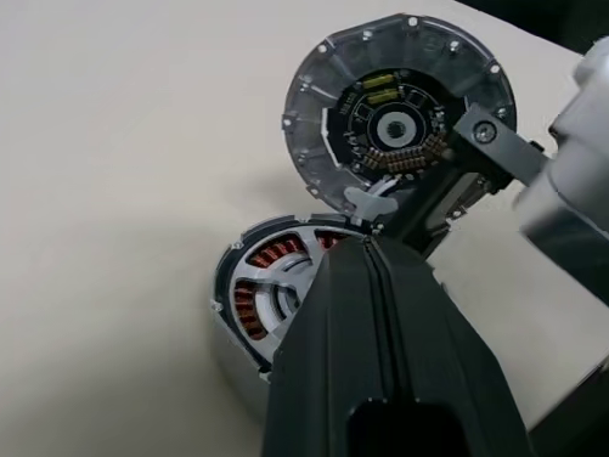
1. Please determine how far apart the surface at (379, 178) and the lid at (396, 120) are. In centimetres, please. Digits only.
2.4
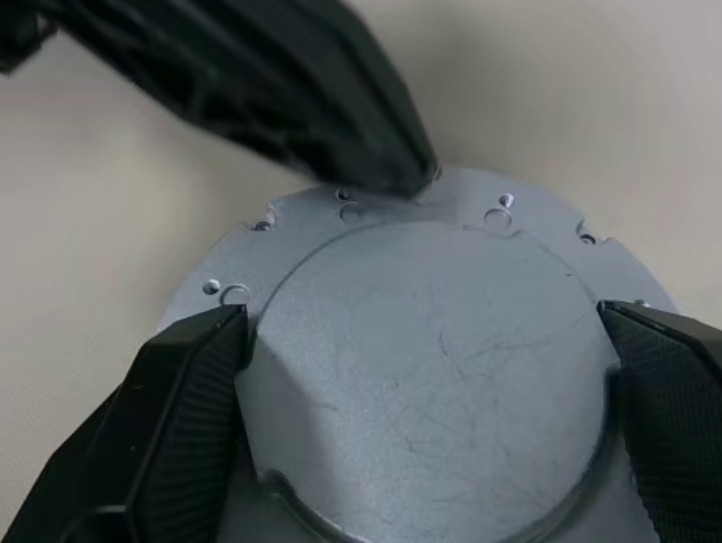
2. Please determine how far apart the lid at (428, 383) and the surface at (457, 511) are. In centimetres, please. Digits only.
1.8
